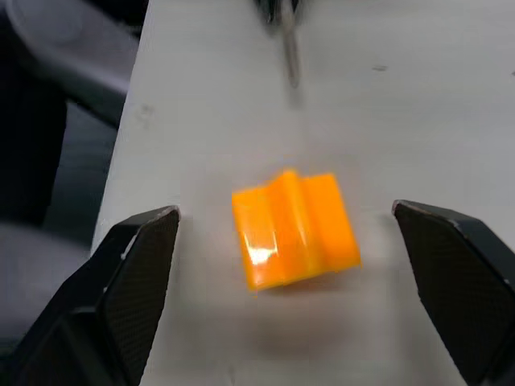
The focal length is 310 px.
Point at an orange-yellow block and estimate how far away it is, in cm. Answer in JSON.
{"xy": [294, 229], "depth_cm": 8.5}
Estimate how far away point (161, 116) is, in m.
0.123
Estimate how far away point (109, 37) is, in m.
0.307
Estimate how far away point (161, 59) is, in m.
0.132
